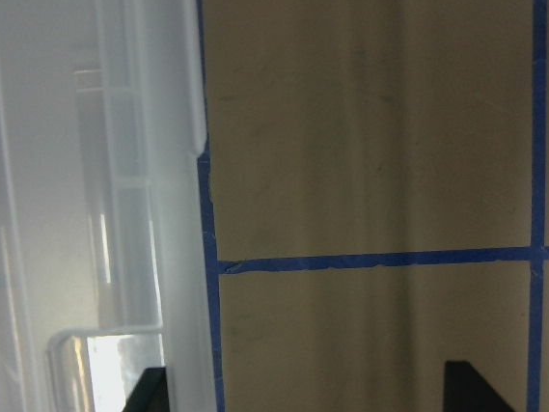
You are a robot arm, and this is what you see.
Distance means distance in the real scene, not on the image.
Question: Pixel <237, 351> from pixel <340, 88>, distance? Reply in plain English.
Answer: roughly 0.205 meters

Question: Tell me the distance between pixel <454, 271> and pixel <464, 189>. Reply in plain English.
Answer: Approximately 0.060 meters.

Question: Pixel <454, 271> closer than 0.53 meters to the lens? Reply YES or NO.
Answer: YES

Question: Estimate the distance between the camera and pixel <240, 255>. Reply in plain English.
Answer: Somewhere near 0.326 meters.

Question: What distance separates pixel <240, 255> from pixel <238, 34>? Reply in plain English.
Answer: Straight line: 0.155 meters.

Question: Give the depth of pixel <238, 34> relative to the camera. Reply in plain English.
Answer: Approximately 0.310 meters.

